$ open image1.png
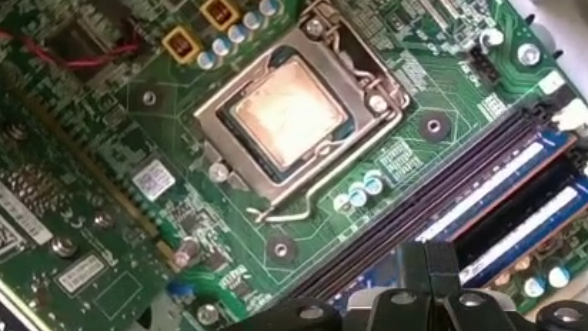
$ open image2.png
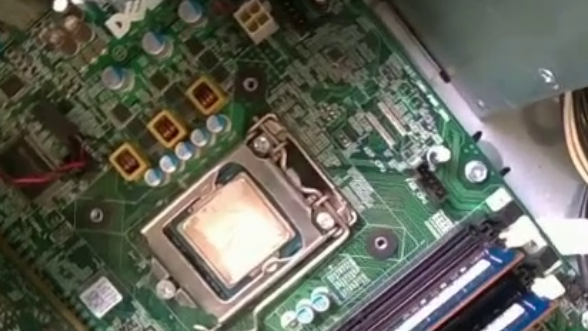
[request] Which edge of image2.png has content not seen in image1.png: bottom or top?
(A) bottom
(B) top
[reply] (B)
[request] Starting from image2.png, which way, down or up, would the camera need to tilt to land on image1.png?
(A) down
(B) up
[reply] (A)
